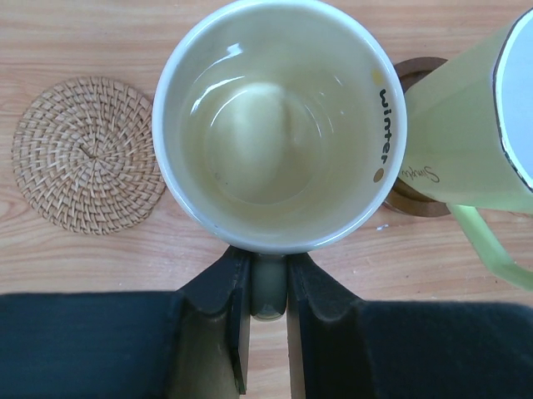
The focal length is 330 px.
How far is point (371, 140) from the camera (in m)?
0.117
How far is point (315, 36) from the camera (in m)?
0.107
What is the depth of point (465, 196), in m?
0.150
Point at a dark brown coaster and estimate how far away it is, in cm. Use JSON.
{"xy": [404, 199], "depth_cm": 22.1}
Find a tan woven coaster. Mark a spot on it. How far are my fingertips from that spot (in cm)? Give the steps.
Where the fingertips would meet: pixel (270, 243), depth ≈ 14.9 cm
Tan woven coaster: pixel (86, 168), depth ≈ 20.5 cm
Ahead = object depth - fingertip depth = 20.5 - 14.9 = 5.6 cm
Right of the fingertips ≈ -11.7 cm
Down from the fingertips ≈ -4.0 cm
Distance = √(ahead² + right² + down²) = √(5.6² + (-11.7)² + (-4.0)²) = 13.6 cm
